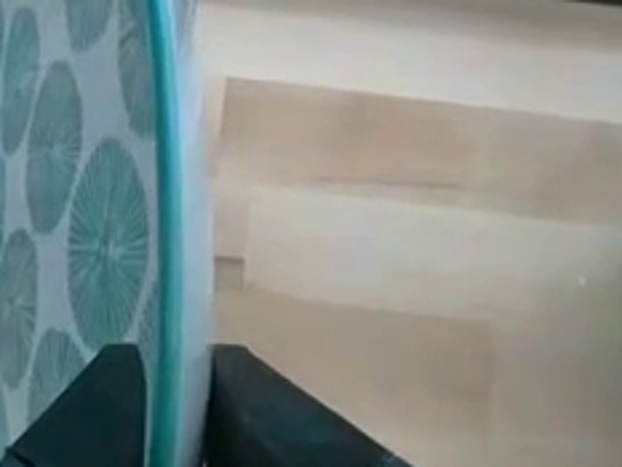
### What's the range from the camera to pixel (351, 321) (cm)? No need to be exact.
34 centimetres

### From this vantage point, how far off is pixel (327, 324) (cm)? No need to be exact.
34 centimetres

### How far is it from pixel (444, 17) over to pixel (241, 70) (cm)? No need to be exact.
9 centimetres

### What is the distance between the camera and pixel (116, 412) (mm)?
81 millimetres

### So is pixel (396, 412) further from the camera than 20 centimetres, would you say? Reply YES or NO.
YES

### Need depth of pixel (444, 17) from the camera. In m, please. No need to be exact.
0.38 metres

